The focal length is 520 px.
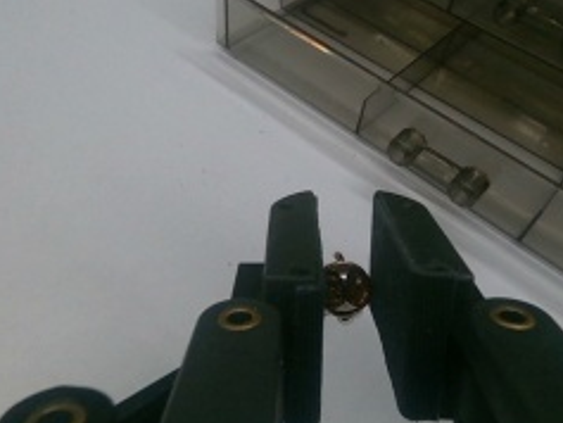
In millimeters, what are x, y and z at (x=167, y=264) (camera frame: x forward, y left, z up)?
(164, 36, -17)

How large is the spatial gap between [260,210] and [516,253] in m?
0.091

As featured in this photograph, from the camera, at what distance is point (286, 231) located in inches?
3.41

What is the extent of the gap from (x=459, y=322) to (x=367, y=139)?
0.439 feet

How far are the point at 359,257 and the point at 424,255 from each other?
0.096 meters

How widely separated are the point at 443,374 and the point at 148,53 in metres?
0.194

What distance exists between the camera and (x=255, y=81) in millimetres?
220

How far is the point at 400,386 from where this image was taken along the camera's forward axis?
7.9 centimetres

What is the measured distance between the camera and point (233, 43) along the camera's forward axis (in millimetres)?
220

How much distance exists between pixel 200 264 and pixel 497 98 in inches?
5.58

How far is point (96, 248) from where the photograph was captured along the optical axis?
6.50 inches

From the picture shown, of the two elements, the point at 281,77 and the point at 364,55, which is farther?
the point at 364,55

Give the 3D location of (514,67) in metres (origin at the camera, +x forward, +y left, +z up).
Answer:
(0.196, -0.090, 0.055)

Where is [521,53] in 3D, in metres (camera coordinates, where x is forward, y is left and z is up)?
(0.188, -0.089, 0.058)

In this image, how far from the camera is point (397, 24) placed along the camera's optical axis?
0.757 feet

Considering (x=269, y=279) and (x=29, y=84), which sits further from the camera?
(x=29, y=84)

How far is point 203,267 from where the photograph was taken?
0.165 m

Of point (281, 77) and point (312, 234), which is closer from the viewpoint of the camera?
point (312, 234)

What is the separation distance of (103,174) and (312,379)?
0.132 meters

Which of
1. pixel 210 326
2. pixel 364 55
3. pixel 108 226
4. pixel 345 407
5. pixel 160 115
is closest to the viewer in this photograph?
pixel 210 326

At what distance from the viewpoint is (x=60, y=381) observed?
5.50 inches

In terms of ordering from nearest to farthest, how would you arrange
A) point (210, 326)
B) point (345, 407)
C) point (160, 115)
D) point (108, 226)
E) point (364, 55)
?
point (210, 326) → point (345, 407) → point (108, 226) → point (160, 115) → point (364, 55)

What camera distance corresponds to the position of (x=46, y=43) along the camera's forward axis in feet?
0.728
